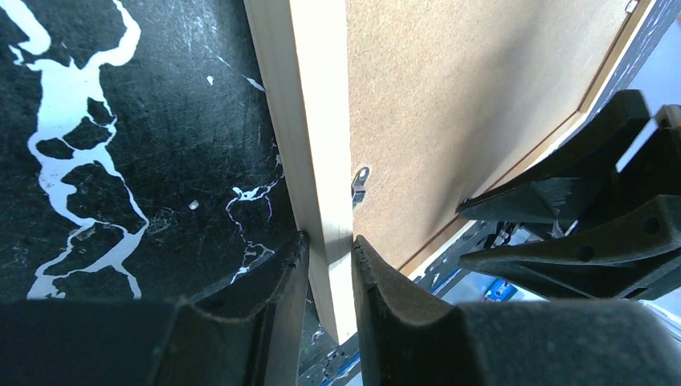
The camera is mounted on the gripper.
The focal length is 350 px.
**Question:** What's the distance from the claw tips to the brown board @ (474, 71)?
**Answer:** Roughly 4.0 inches.

